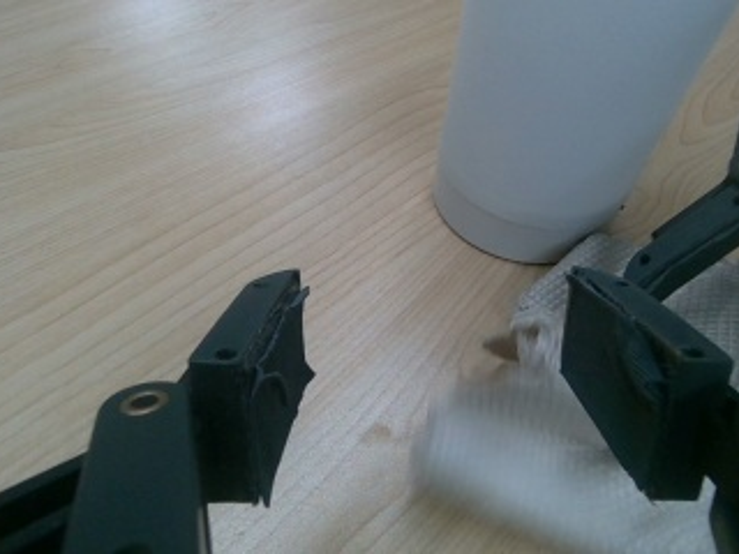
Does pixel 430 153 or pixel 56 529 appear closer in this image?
pixel 56 529

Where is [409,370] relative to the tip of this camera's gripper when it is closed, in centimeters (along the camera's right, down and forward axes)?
(0.2, 2.6, 6.9)

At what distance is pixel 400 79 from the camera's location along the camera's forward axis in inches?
11.57

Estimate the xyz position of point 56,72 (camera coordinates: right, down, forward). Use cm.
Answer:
(-17.6, -11.5, 28.5)

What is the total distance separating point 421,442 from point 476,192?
9.7 centimetres

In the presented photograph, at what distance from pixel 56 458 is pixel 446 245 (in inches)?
6.34

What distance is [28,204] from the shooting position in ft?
0.736

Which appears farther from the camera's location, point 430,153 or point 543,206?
point 430,153

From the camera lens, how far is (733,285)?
0.581ft

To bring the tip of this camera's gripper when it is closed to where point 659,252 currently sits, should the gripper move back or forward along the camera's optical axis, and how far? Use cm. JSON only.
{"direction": "forward", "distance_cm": 2.6}

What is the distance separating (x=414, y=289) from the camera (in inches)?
8.03

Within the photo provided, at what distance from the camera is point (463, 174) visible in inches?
7.79

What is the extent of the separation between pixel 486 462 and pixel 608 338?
0.092m

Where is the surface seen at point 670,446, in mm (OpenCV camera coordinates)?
(42, 24, 69)

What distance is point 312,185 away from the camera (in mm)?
238

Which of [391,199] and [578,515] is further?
[391,199]

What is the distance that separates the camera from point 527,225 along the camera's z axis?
19.5 cm

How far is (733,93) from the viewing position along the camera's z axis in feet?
0.987

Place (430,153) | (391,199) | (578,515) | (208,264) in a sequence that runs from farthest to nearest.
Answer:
1. (430,153)
2. (391,199)
3. (208,264)
4. (578,515)

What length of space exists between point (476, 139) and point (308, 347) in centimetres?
9.9

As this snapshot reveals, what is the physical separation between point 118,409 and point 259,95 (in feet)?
0.804

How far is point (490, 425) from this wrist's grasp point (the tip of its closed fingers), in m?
0.075

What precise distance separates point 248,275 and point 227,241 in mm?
21

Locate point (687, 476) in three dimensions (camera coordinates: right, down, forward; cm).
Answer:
(4.5, 2.8, 6.9)

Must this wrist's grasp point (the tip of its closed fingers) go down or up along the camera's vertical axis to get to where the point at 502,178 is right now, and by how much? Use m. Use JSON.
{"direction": "up", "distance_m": 0.044}

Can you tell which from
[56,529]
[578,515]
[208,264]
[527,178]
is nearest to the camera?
[56,529]

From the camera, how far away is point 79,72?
286 mm
